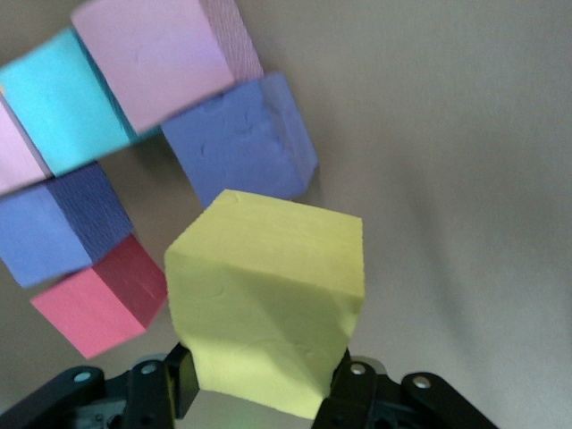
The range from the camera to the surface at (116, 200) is 269 millimetres.
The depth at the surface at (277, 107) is 179 millimetres.
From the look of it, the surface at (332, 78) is 204 millimetres from the camera.
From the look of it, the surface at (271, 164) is 173 millimetres from the camera.
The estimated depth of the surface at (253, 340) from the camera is 114 millimetres.
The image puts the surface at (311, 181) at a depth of 234 millimetres.
